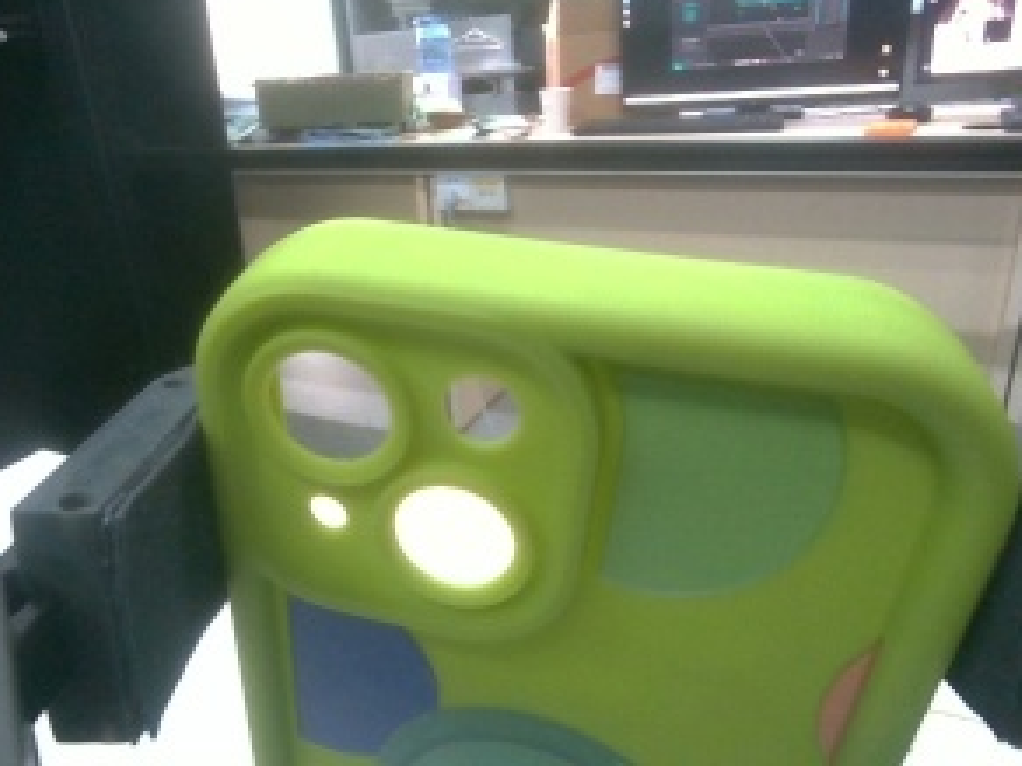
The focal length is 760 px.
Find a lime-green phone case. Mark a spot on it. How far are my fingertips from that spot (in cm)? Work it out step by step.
Where the fingertips would meet: at (528, 391), depth ≈ 11.2 cm
Lime-green phone case: at (656, 578), depth ≈ 7.6 cm
Forward = object depth - fingertip depth = 7.6 - 11.2 = -3.6 cm
Right of the fingertips ≈ 1.0 cm
Down from the fingertips ≈ 1.7 cm
Straight-line distance = sqrt(forward^2 + right^2 + down^2) = sqrt((-3.6)^2 + 1.0^2 + 1.7^2) = 4.1 cm
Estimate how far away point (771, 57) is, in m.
1.69
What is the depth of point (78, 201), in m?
1.44
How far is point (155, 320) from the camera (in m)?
1.54
